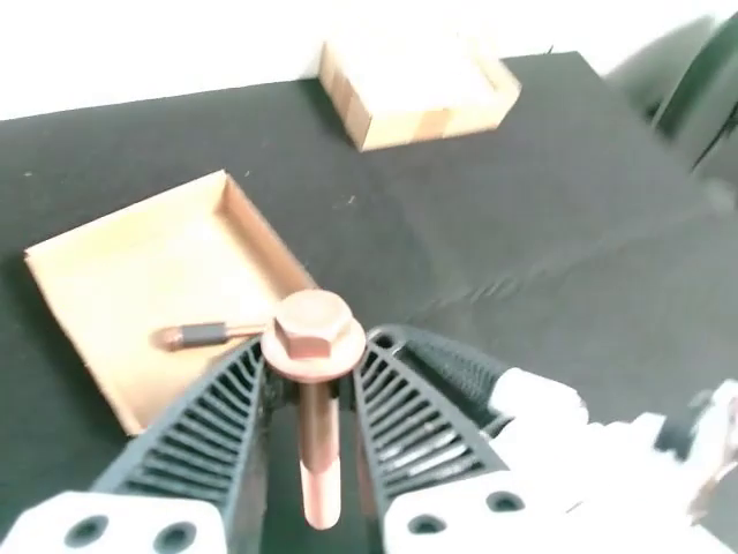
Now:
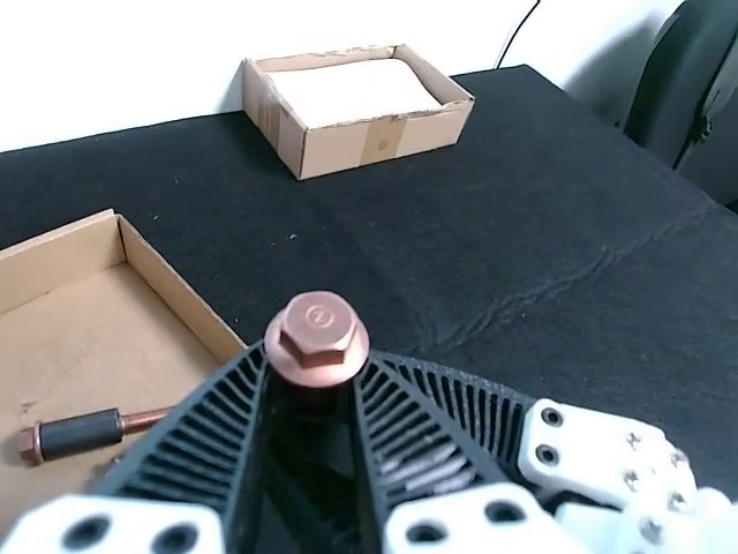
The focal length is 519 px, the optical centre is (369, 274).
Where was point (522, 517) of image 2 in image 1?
on the gripper
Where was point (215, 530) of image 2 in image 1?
on the gripper
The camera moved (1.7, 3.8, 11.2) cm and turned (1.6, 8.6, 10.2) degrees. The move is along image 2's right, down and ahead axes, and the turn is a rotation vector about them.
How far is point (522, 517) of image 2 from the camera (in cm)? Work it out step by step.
In image 1: it moves with the camera, so can't triangulate
Estimated depth ≈ 7.3 cm
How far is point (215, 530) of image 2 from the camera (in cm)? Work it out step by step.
In image 1: it moves with the camera, so can't triangulate
Estimated depth ≈ 6.8 cm
